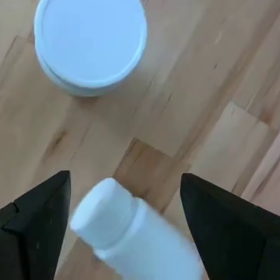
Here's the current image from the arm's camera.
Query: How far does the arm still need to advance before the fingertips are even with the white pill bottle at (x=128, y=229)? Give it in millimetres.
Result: 9 millimeters
